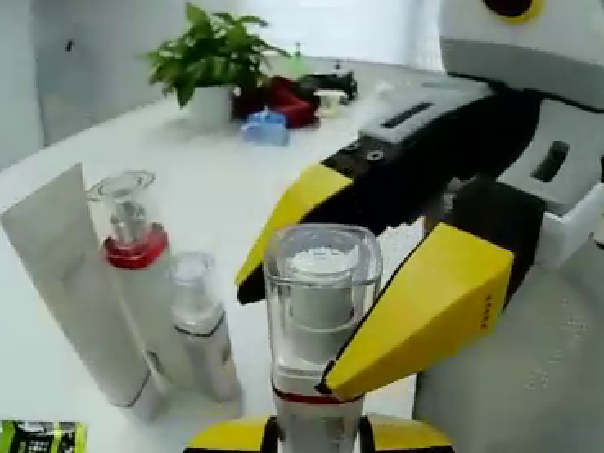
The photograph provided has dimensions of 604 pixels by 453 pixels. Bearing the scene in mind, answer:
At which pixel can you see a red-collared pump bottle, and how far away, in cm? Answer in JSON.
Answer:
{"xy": [136, 283], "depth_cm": 19.2}

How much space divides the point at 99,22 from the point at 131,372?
3.079 meters

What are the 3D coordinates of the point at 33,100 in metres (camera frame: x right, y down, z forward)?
(-2.212, -1.133, 2.100)

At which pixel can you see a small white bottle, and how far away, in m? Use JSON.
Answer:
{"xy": [202, 332], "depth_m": 0.194}

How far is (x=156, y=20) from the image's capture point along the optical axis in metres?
2.106

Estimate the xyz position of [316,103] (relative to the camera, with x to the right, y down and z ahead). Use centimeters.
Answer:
(4.9, -42.1, 113.6)

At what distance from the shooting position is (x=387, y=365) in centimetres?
6.7

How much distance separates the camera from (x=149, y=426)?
0.692ft

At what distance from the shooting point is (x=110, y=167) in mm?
692

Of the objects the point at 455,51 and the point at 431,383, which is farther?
the point at 431,383

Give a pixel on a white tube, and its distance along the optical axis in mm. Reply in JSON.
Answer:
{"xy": [69, 283], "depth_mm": 146}

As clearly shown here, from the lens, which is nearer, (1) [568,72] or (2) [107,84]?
(1) [568,72]

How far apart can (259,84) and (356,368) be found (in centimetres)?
99.2

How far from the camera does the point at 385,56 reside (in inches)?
78.48

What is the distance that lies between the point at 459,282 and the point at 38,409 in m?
0.325

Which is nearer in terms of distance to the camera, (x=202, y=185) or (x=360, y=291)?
(x=360, y=291)

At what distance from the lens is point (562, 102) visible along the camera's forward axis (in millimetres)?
97

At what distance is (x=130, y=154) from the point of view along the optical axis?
2.520 ft

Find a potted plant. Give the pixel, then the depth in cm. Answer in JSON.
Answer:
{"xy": [216, 54], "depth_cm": 84.4}

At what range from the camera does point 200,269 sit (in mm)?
187

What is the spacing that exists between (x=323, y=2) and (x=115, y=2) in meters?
1.652
